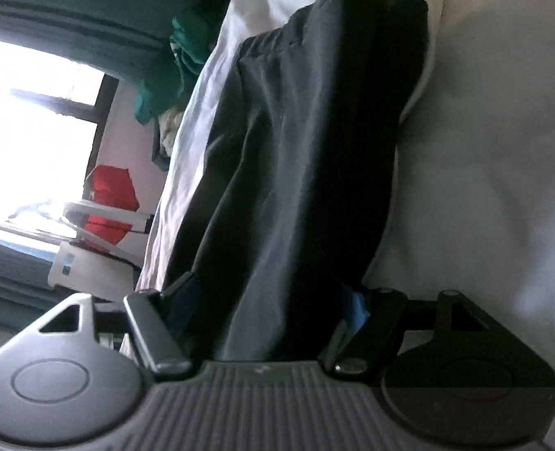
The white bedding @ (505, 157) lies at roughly 90 millimeters from the camera.
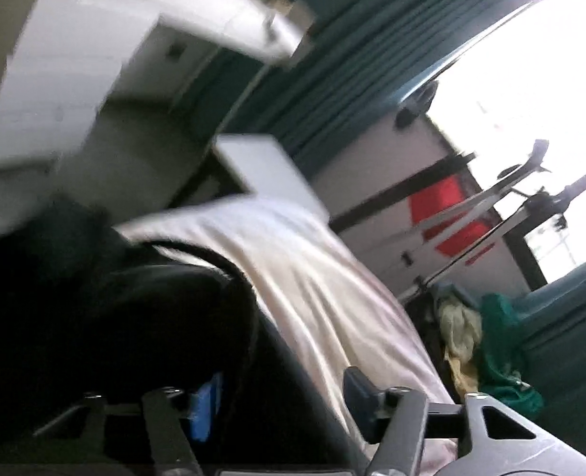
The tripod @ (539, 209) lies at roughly 876 millimeters from the camera.
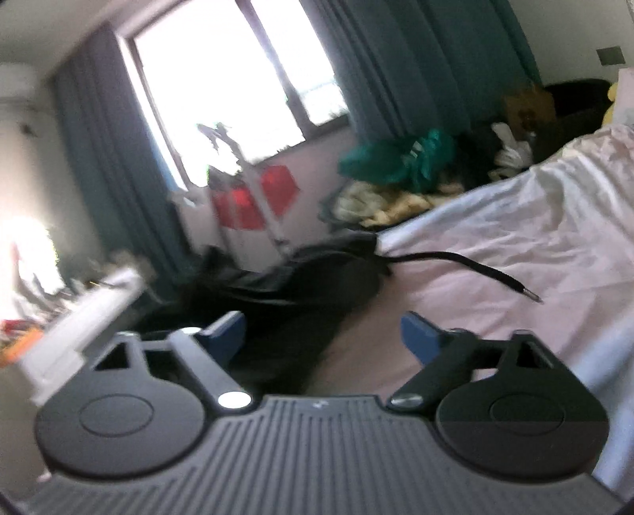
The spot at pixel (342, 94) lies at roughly 1464 millimeters from the camera.
